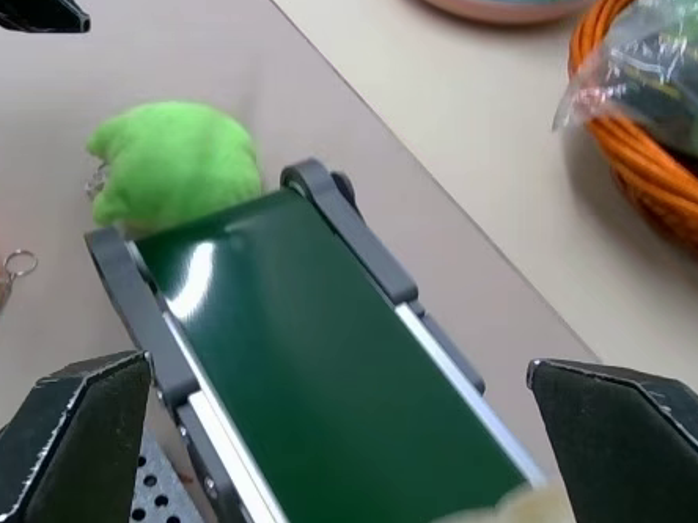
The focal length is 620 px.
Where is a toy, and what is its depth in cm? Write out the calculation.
Pixel: (178, 159)
Endpoints: (105, 176), (253, 147)
Size in pixels = √((253 − 105)² + (176 − 147)²) = 151 px
Actual size ≈ 8.1 cm
Distance = focal length × actual size / size in pixels = 620 × 8.1 / 151 = 33.3 cm
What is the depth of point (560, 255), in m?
0.36
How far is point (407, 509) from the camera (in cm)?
21.1
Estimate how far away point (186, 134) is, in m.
0.32
